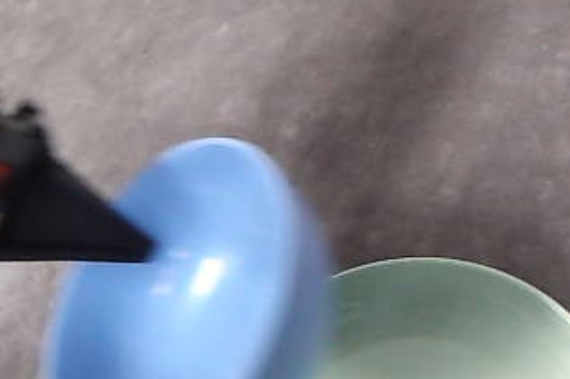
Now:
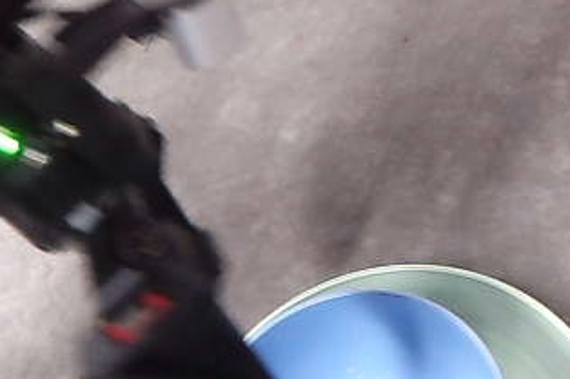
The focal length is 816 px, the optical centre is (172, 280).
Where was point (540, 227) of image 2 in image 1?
[542, 217]
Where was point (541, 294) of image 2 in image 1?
[545, 285]
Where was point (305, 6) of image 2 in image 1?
[303, 2]
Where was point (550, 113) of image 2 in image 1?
[551, 102]
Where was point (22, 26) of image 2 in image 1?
moved
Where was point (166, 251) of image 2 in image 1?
moved
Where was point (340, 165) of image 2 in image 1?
[341, 161]
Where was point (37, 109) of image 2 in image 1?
moved
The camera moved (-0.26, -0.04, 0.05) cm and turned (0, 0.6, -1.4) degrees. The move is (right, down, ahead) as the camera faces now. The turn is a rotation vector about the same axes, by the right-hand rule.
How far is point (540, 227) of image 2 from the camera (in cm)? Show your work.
Same point in image 1: (542, 217)
Lens distortion: small
Corrected for the turn = (542, 217) rotated by (0, -0.6, 1.4) degrees = (533, 226)
Disparity in x = 533 - 540 = -7 px, too small to triangulate
Depth by eye ≈ 39.6 cm
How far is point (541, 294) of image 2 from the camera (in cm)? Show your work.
Same point in image 1: (545, 285)
Lens distortion: small
Corrected for the turn = (545, 285) rotated by (0, -0.6, 1.4) degrees = (534, 294)
Disparity in x = 534 - 541 = -7 px, too small to triangulate
Depth by eye ≈ 37.9 cm
